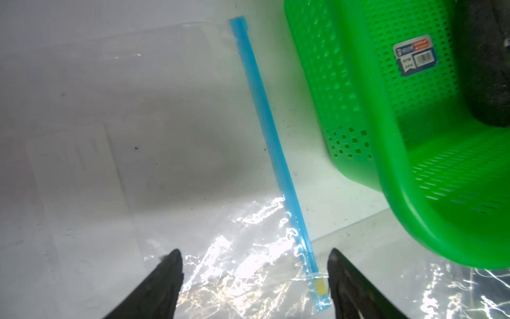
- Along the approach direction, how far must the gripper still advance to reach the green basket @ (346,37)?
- 2.1 in
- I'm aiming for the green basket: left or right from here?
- right
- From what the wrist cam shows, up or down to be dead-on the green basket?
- up
